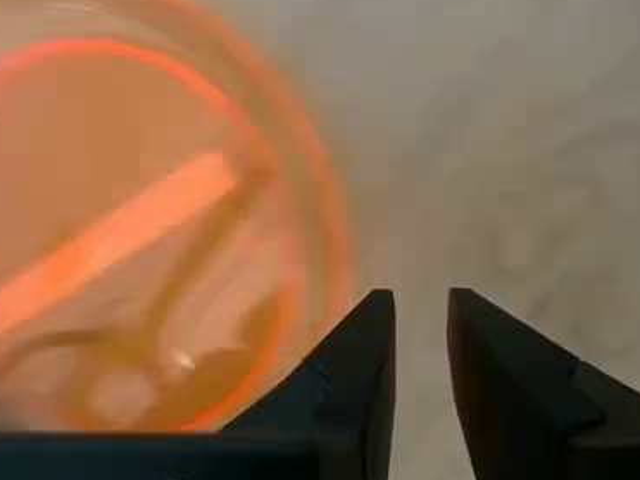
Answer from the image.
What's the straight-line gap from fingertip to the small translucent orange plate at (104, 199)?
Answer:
11.0 centimetres.
